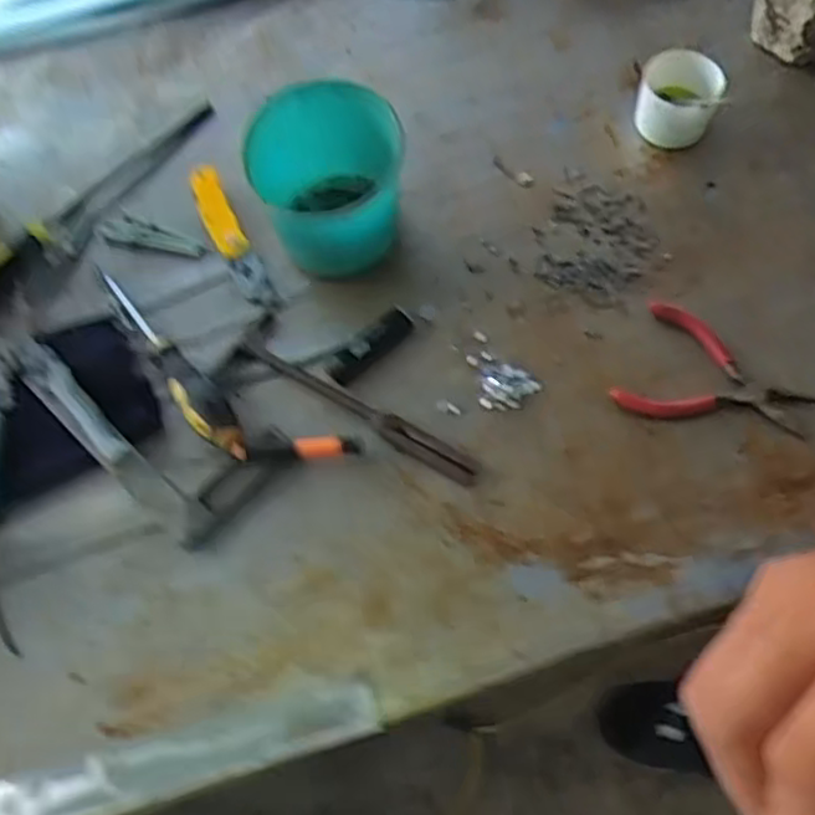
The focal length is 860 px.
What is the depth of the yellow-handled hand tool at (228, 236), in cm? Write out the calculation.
Edges: (195, 168), (266, 307)
Real span parallel to the image plane: about 13.3 cm
Apparent span = sqrt((266 - 195)^2 + (307 - 168)^2) = 156 px
Distance from the camera = focal length * real span / apparent span = 860 * 13.3 / 156 = 73.3 cm
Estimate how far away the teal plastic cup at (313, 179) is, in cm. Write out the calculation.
Edges: (329, 79), (329, 279)
Real span parallel to the image plane: about 15.9 cm
Apparent span = 279 - 79 = 200 px
Distance from the camera = focal length * real span / apparent span = 860 * 15.9 / 200 = 68.4 cm
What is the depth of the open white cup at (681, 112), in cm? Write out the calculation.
Edges: (680, 48), (680, 149)
Real span parallel to the image plane: about 9.0 cm
Apparent span = 149 - 48 = 101 px
Distance from the camera = focal length * real span / apparent span = 860 * 9.0 / 101 = 76.6 cm
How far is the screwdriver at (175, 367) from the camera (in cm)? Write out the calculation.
Edges: (106, 273), (236, 460)
Real span parallel to the image plane: about 17.8 cm
Apparent span = sqrt((236 - 106)^2 + (460 - 273)^2) = 228 px
Distance from the camera = focal length * real span / apparent span = 860 * 17.8 / 228 = 67.1 cm
